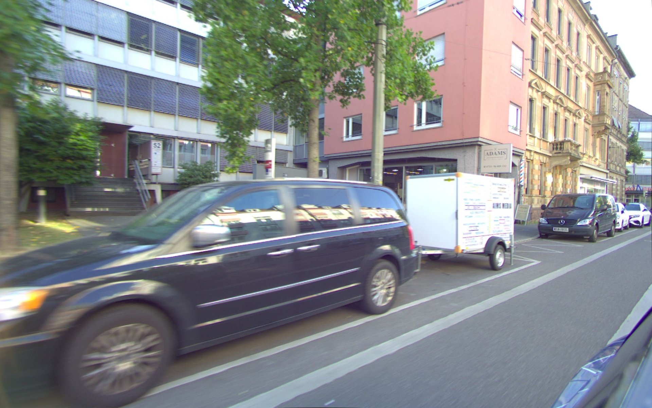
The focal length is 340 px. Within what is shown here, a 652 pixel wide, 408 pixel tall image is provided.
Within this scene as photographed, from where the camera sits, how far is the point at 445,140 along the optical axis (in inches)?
661

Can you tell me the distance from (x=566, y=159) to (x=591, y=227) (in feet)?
39.2

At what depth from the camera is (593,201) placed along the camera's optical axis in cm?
1416

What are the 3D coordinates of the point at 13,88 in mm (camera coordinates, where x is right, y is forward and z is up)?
(-5458, 5970, 1894)

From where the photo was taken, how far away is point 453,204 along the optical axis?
22.8 feet

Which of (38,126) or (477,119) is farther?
(477,119)

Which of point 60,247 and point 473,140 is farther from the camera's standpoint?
point 473,140

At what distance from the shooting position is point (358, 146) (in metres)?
21.3

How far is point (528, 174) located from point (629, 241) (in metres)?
8.29

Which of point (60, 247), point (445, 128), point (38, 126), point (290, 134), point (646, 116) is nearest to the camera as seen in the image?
point (60, 247)

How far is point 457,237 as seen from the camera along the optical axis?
682 centimetres

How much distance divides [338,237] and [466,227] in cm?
409

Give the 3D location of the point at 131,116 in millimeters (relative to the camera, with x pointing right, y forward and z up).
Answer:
(-11349, 20105, 4798)

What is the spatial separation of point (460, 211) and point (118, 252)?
6.05 metres

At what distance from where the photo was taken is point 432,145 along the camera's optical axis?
686 inches

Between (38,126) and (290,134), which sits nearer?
(38,126)

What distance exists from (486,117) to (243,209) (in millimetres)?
15438

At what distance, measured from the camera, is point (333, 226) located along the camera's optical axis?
4.07 metres

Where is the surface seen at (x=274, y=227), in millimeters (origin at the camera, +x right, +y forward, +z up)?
(-521, 3691, -292)

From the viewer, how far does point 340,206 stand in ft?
13.4

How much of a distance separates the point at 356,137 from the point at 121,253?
19704 mm

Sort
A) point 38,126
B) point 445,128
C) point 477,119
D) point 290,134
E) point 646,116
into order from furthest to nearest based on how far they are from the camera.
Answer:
point 646,116 > point 290,134 > point 445,128 > point 477,119 > point 38,126

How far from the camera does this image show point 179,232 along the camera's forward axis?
287 centimetres
